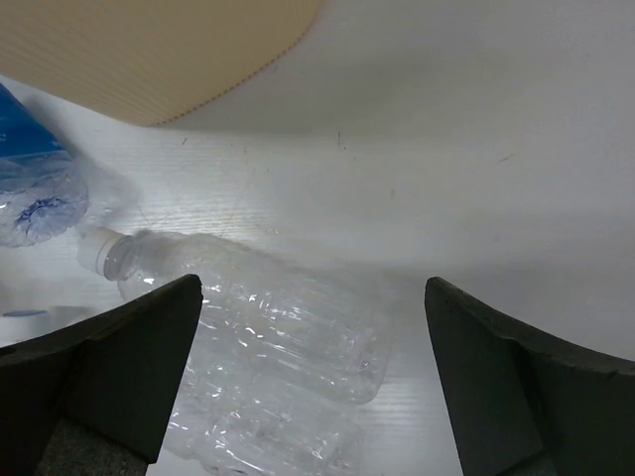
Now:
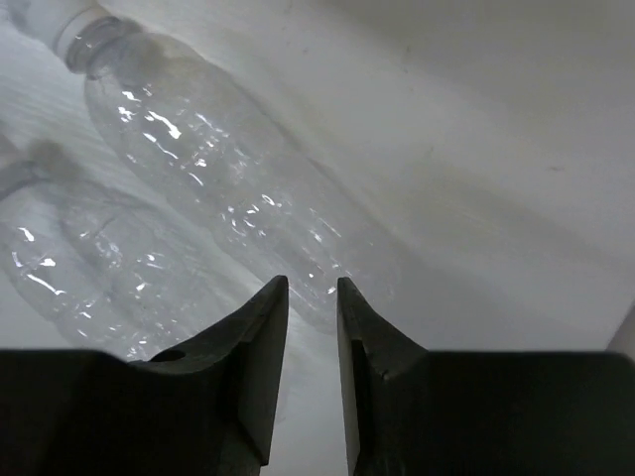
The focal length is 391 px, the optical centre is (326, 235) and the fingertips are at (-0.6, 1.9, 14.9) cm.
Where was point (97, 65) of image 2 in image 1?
[124, 270]
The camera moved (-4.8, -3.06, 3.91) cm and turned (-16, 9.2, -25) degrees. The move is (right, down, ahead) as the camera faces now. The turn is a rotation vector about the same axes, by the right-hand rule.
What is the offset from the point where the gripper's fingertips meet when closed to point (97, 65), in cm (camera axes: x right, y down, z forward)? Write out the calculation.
Match in image 1: (124, 270)
Lens distortion: small
Without the rotation = (124, 270) rotated by (16, -9.2, 25) degrees = (56, 42)
Shift in x = 56 - 97 = -41 px
Pixels from centre = 56 - 326 = -270 px
Depth = (focal length · move right - pixels from centre · move ahead) / shift = (391 · (-4.8) - (-270) · 3.91) / (-41) = (-1876.8 - (-1055.7)) / (-41) = -821.1 / (-41) = 20.0 cm
Right of the camera ≈ -11.9 cm
Down from the camera ≈ -8.8 cm
From the fingertips = (right, down, depth) - fingertips = (-11.9, -8.8, 20.0) - (-0.6, 1.9, 14.9) = (-11.3, -10.7, 5.1) cm
Between the fingers? no
